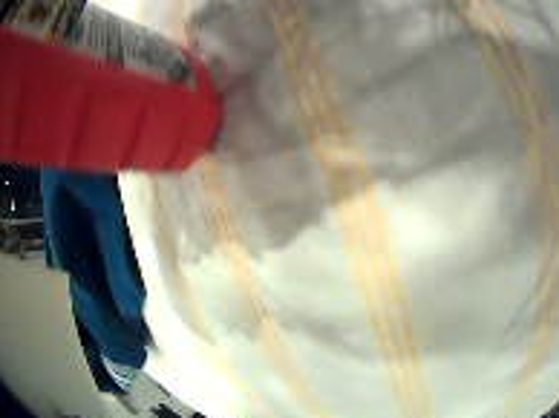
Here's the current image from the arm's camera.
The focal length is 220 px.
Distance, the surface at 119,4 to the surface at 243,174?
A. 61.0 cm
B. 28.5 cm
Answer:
B
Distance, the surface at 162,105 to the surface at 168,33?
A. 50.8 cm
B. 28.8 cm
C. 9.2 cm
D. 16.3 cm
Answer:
C
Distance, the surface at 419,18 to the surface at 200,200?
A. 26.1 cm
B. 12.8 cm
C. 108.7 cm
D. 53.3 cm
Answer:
B
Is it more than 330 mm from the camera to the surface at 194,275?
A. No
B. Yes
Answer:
A
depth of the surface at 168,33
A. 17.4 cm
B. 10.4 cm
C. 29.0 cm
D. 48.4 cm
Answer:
B
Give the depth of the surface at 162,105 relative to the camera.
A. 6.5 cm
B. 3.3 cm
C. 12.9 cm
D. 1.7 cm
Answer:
A
